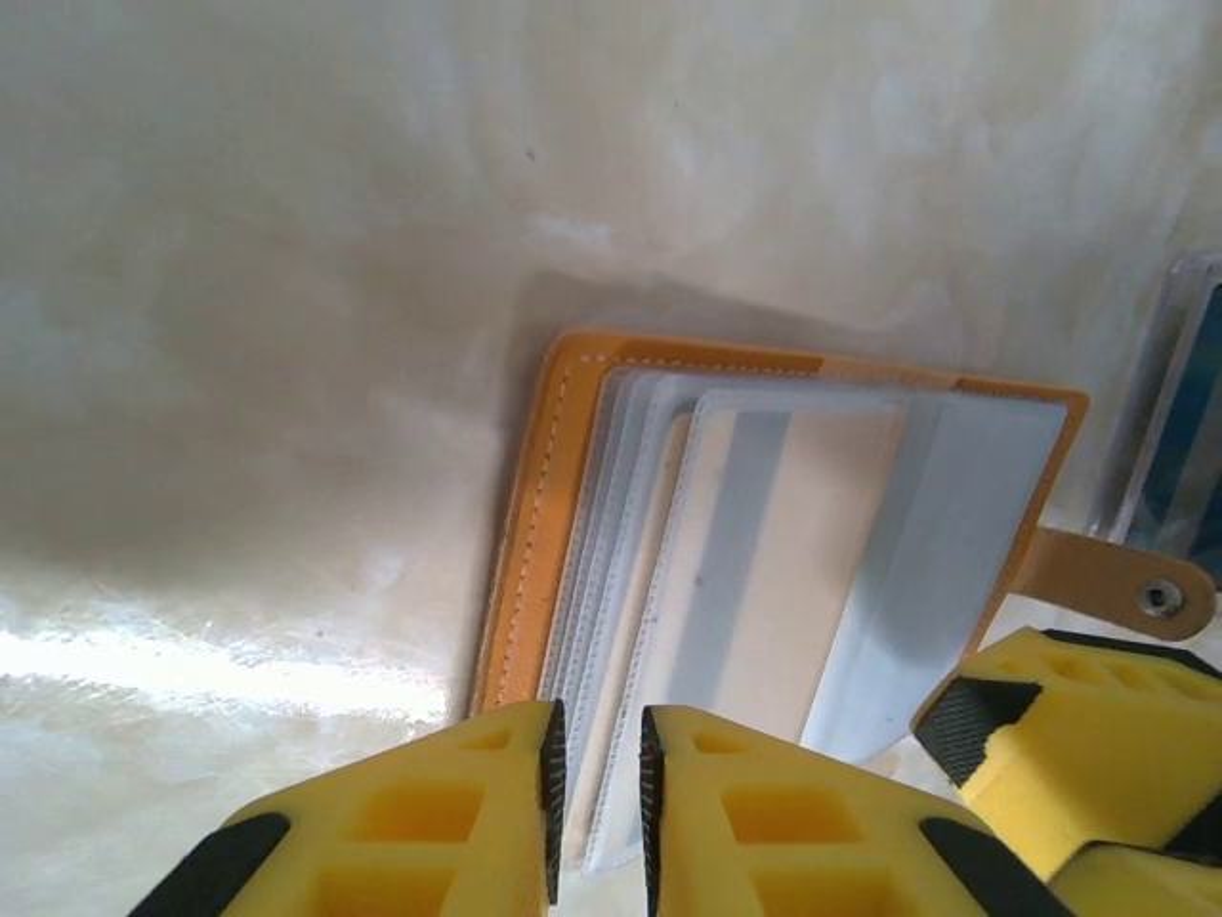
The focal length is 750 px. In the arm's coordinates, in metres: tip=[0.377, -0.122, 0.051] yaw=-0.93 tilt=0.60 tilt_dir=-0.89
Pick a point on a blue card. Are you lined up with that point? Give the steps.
Blue card: at (1184, 411)
Where the gripper would land, going straight down: (490, 613)
Offset right in the image ≈ 0.214 m
Offset up in the image ≈ -0.005 m (measured parallel to the ground, though from here the point appears above the landing spot)
Image right, in the arm's axes = (cos(yaw), sin(yaw)) = (cos(-0.93), sin(-0.93)) = (0.598, -0.802)
Image up, in the arm's axes = (-sin(yaw), cos(yaw)) = (0.802, 0.598)
Move = offset right * image right + offset up * image up = 0.214 * (0.598, -0.802) + (-0.005) * (0.802, 0.598) = (0.124, -0.175) m
New position = tip + move = (0.377, -0.122) + (0.124, -0.175) = (0.501, -0.297) m
Length of the move = sqrt(0.124^2 + (-0.175)^2) = 0.214 m
Lined up (within 0.02 m)? 0.214 >= 0.02, so no
